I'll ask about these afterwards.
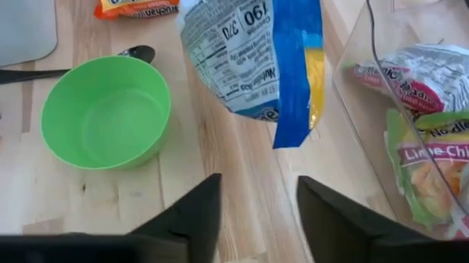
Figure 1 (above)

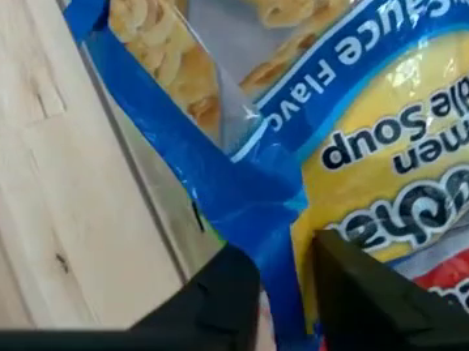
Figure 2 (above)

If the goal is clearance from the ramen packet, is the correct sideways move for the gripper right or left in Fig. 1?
left

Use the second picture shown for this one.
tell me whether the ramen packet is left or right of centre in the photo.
right

